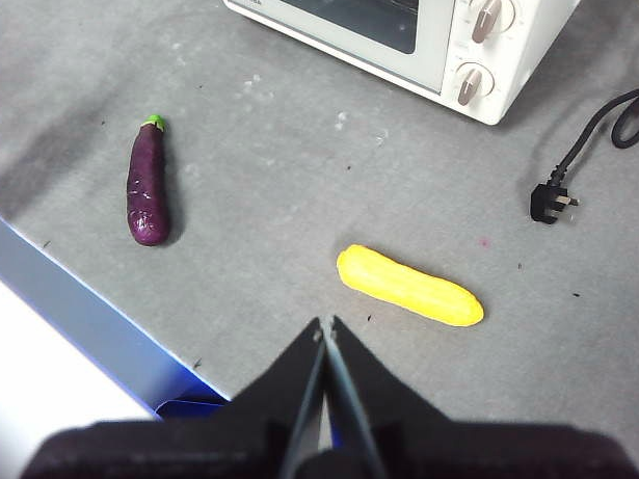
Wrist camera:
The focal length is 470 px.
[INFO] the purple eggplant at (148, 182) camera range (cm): 47.4
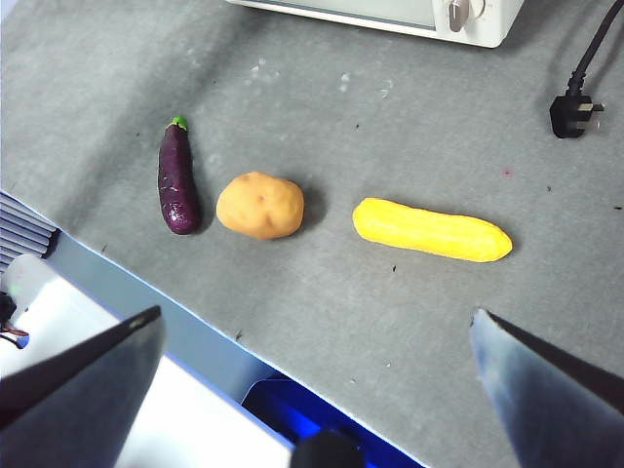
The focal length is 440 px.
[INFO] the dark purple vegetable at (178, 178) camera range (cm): 47.9
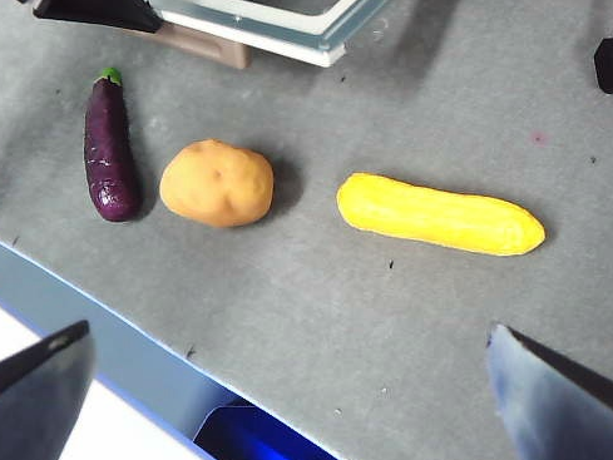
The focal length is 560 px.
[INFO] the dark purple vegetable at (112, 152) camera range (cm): 46.9
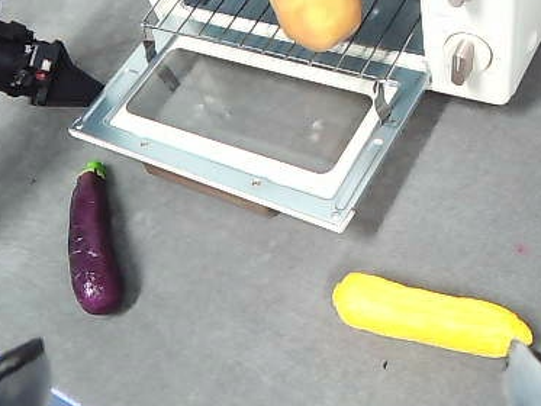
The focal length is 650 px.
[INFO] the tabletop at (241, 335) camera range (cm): 49.6
